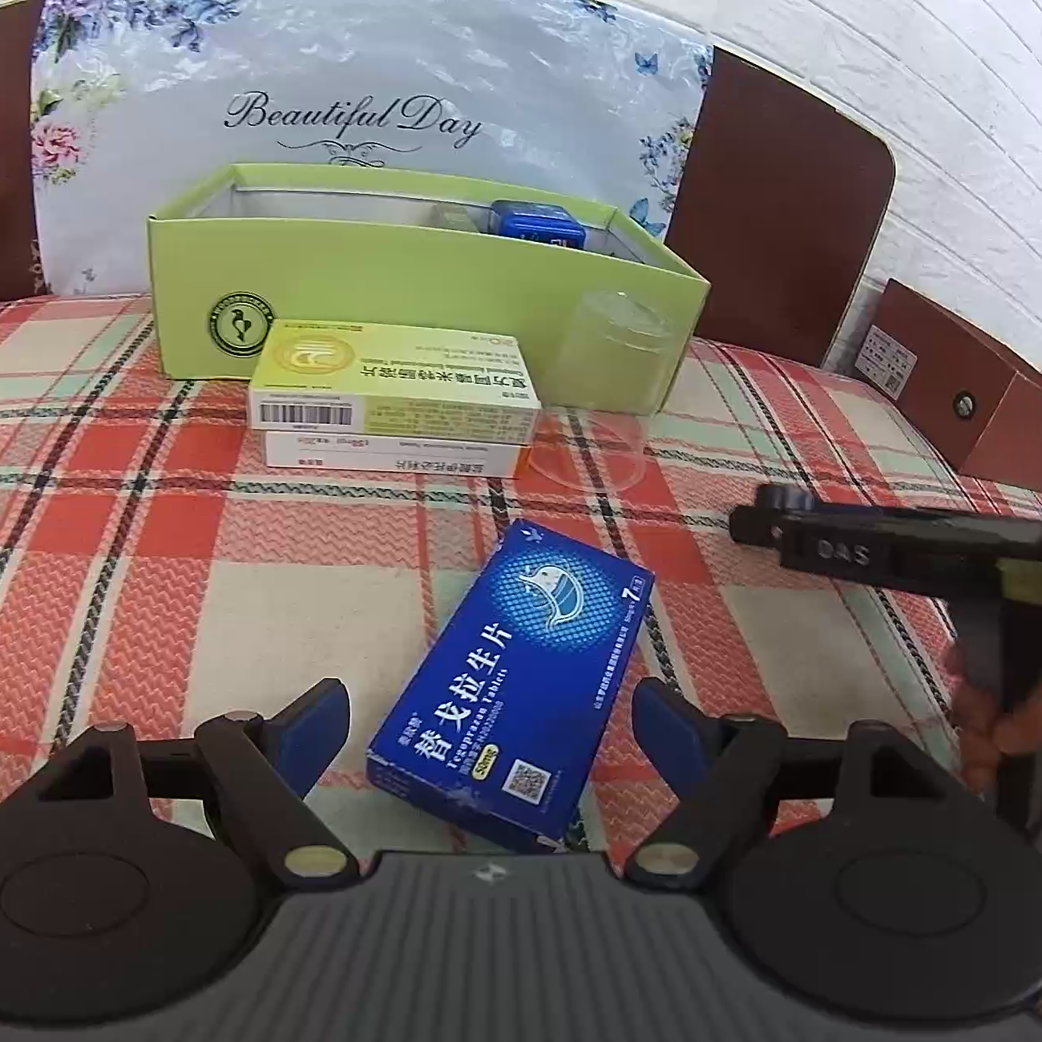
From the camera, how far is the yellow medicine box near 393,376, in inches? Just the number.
9.3
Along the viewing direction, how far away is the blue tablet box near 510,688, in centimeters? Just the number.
16.7
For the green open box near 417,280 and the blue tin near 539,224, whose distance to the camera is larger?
blue tin
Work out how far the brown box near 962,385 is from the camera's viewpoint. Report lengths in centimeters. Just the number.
38.4
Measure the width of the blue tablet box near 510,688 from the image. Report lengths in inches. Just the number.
2.2
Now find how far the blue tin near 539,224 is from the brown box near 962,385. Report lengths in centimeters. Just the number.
38.8
